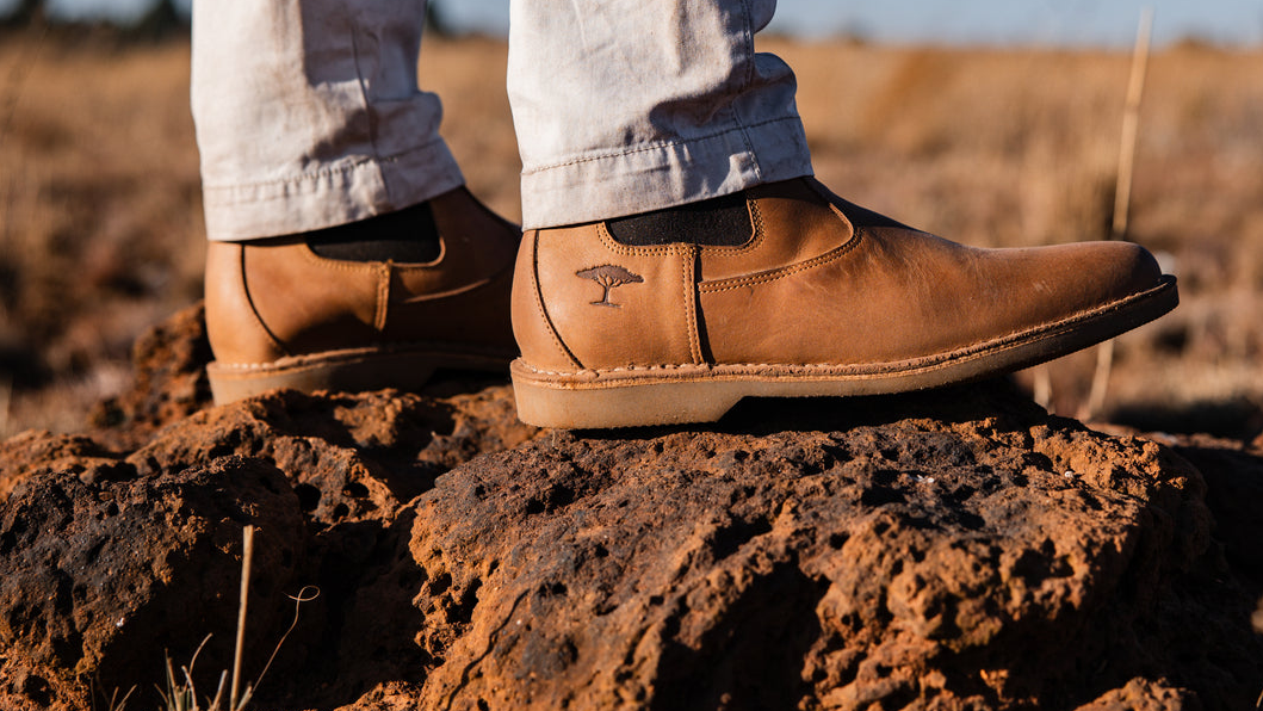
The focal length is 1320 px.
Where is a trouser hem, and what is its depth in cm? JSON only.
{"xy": [663, 175], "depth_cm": 55.5}
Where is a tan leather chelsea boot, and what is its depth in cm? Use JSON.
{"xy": [796, 309], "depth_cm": 57.4}
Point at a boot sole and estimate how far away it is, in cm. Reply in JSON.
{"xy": [796, 382], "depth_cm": 57.8}
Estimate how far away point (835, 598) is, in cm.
48.4
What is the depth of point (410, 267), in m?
0.686
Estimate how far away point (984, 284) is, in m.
0.577
